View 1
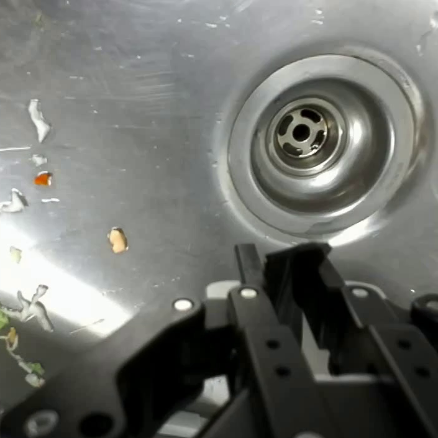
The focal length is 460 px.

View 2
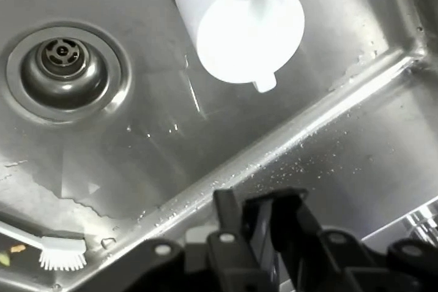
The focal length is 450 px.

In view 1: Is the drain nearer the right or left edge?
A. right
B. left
A. right
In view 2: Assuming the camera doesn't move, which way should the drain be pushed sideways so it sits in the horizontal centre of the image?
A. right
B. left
A. right
